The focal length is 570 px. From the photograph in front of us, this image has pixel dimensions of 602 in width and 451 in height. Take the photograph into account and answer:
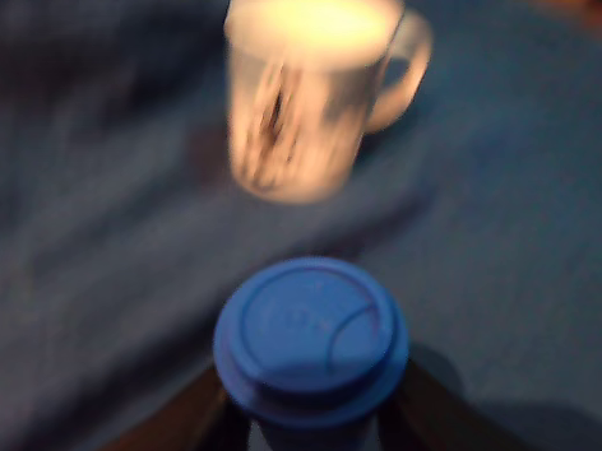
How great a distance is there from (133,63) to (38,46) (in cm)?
4.9

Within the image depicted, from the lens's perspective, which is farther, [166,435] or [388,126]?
[388,126]

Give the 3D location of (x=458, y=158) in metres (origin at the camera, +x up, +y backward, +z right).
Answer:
(0.038, -0.333, 0.090)

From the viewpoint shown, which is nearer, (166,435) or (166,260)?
(166,435)

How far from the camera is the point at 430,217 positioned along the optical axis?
0.291 metres

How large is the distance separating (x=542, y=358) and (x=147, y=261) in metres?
0.167

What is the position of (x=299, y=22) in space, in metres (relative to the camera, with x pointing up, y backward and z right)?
(0.111, -0.315, -0.001)

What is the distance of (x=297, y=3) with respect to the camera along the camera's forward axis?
1.025ft

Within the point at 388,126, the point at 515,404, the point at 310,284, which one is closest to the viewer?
the point at 310,284

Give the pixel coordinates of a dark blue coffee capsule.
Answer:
(311,333)

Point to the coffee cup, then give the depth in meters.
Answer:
(306, 85), 0.266 meters

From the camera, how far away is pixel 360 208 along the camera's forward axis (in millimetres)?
288

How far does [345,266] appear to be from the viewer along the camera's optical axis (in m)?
0.111

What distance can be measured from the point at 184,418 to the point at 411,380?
0.041 meters

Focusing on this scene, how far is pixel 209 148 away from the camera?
311 millimetres

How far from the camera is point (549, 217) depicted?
0.306 metres

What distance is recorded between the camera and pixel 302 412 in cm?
9.3

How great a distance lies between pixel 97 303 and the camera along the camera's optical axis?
0.727 ft

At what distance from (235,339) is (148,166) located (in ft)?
0.688
